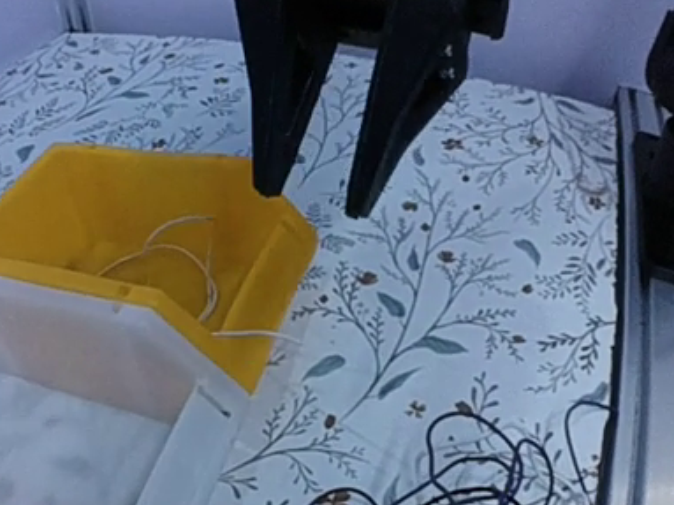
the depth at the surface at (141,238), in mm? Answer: 383 mm.
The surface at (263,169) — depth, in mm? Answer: 204 mm.
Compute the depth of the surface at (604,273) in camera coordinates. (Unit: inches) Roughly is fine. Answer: 15 in.
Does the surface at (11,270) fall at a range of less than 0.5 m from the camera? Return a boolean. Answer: True
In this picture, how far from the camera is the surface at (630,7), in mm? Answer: 546 mm.
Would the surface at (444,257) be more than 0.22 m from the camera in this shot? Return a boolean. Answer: True
